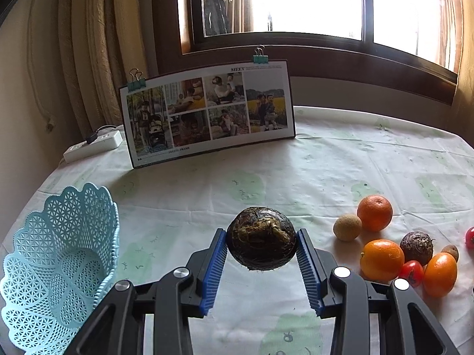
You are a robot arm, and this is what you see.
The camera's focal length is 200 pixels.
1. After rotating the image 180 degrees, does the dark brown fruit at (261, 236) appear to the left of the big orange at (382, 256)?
No
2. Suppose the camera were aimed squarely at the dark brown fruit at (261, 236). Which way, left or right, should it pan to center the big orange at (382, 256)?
Right
